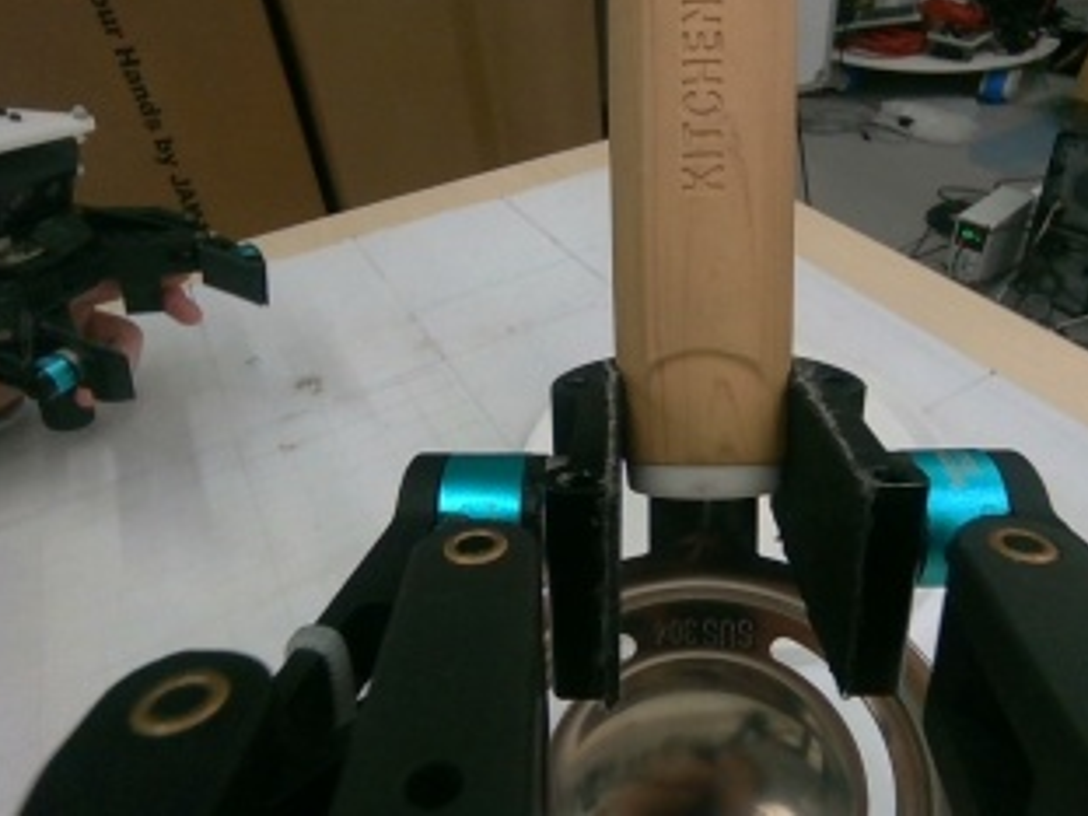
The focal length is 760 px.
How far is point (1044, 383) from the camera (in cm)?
43.9
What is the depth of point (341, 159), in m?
1.848
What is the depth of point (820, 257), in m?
0.566
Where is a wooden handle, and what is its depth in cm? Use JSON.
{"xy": [701, 43], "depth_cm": 8.1}
